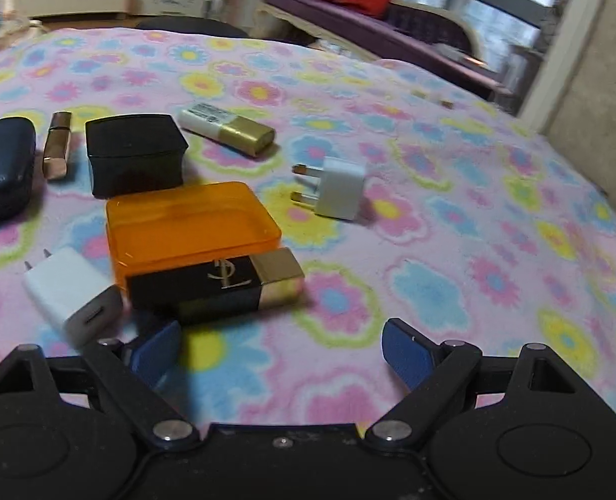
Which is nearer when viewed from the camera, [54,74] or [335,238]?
[335,238]

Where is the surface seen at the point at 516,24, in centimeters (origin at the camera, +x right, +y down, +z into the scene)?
(107.9, -111.0, 141.7)

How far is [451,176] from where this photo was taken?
1.118 ft

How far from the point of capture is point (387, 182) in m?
0.295

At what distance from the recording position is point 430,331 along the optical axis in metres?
0.189

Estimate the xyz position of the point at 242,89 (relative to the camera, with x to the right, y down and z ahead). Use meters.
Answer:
(-0.074, -0.185, 0.399)

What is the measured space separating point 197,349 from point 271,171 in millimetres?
151

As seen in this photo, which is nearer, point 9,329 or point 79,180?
point 9,329

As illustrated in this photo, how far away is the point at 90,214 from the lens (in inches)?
7.61

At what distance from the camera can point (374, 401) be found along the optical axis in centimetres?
15.1

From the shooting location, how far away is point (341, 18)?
149.8 centimetres

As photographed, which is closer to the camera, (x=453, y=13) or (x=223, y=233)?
(x=223, y=233)

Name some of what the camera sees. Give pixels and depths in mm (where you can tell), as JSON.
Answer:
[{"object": "orange plastic box", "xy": [191, 221], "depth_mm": 183}, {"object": "white charger", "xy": [73, 294], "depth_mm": 133}, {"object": "white plug adapter", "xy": [333, 187], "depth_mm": 237}, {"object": "pink flowered blanket", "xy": [450, 221], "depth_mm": 279}, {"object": "black box", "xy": [133, 151], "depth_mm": 200}, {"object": "dark glasses case", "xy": [1, 168]}]

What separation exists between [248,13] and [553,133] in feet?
6.950

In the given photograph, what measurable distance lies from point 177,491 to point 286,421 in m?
0.099

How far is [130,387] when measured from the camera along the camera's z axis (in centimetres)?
6.6

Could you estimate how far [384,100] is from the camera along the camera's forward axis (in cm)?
48.2

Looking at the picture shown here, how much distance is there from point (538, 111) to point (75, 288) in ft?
2.765
